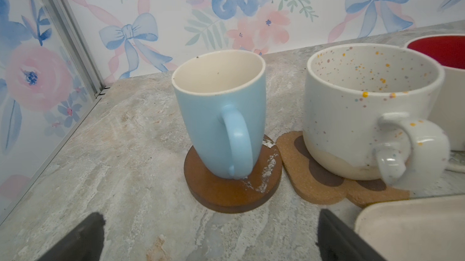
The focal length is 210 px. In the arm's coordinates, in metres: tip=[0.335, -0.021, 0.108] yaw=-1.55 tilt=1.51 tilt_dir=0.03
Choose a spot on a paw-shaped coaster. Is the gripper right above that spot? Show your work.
Paw-shaped coaster: at (314, 180)
Spot straight below the gripper: below the picture
Error right in the picture ≈ 0.091 m
Error up in the picture ≈ 0.086 m
Picture right, in the arm's axes = (cos(yaw), sin(yaw)) = (cos(-1.55), sin(-1.55)) = (0.021, -1.000)
Picture up, in the arm's axes = (-sin(yaw), cos(yaw)) = (1.000, 0.021)
Move = error right × picture right + error up × picture up = 0.091 × (0.021, -1.000) + 0.086 × (1.000, 0.021) = (0.088, -0.089) m
Target = tip + move = (0.335, -0.021) + (0.088, -0.089) = (0.423, -0.110) m
Length of the move = √(0.088² + (-0.089)²) = 0.125 m
Lined up (within 0.02 m)? 0.125 ≥ 0.02, so no
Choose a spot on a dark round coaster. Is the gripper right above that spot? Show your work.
Dark round coaster: at (223, 192)
Spot straight below the gripper: below the picture
Error right in the picture ≈ 0.002 m
Error up in the picture ≈ 0.082 m
Picture right, in the arm's axes = (cos(yaw), sin(yaw)) = (cos(-1.55), sin(-1.55)) = (0.021, -1.000)
Picture up, in the arm's axes = (-sin(yaw), cos(yaw)) = (1.000, 0.021)
Move = error right × picture right + error up × picture up = 0.002 × (0.021, -1.000) + 0.082 × (1.000, 0.021) = (0.082, 0.000) m
Target = tip + move = (0.335, -0.021) + (0.082, 0.000) = (0.417, -0.021) m
Length of the move = √(0.082² + 0.000²) = 0.082 m
Lined up (within 0.02 m)? 0.082 ≥ 0.02, so no
